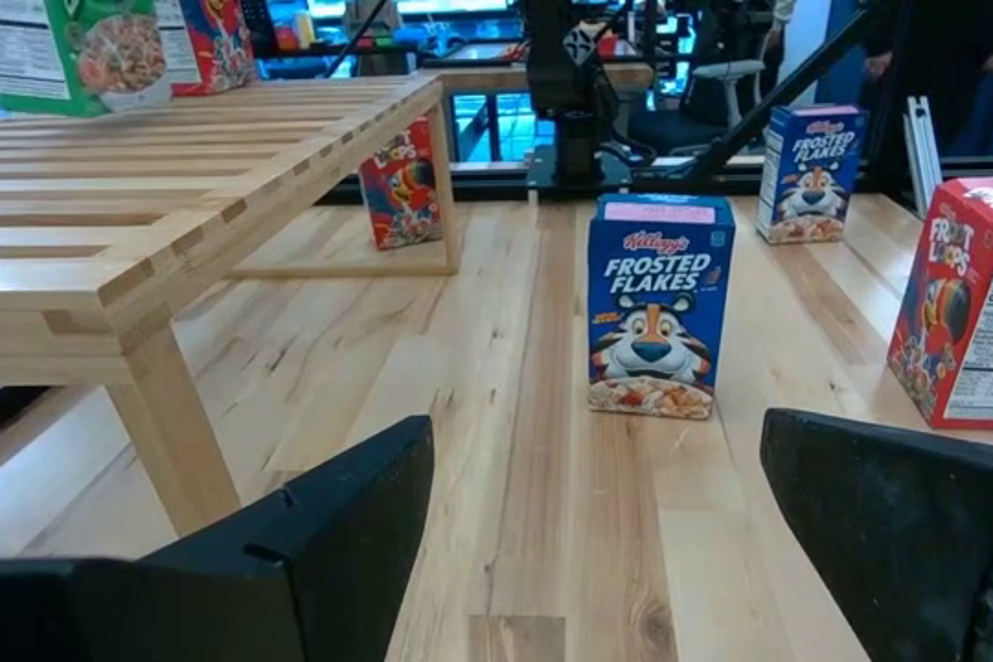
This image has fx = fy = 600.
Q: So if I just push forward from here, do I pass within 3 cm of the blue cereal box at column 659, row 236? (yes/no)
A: no
